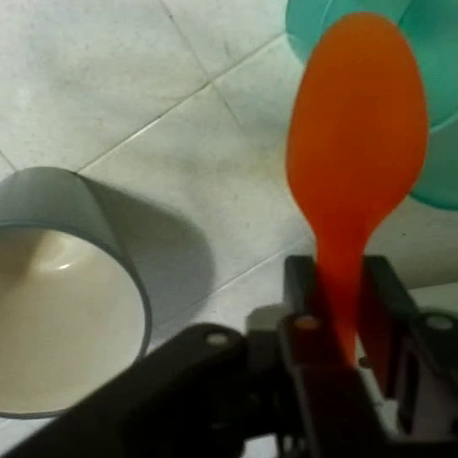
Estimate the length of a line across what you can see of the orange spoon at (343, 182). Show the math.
Actual size ≈ 2.9 cm
Opposite edges: (286, 165), (400, 200)
Apparent size = √((400 - 286)² + (200 - 165)²) = 119 px
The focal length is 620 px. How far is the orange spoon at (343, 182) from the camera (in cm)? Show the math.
Depth = focal length × actual size / apparent size = 620 × 2.9 / 119 = 15.1 cm
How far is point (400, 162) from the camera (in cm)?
15.1
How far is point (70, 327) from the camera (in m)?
0.305
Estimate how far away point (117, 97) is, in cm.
31.2
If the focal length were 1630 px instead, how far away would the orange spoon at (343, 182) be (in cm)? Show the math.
Depth = focal length × actual size / apparent size = 1630 × 2.9 / 119 = 39.7 cm
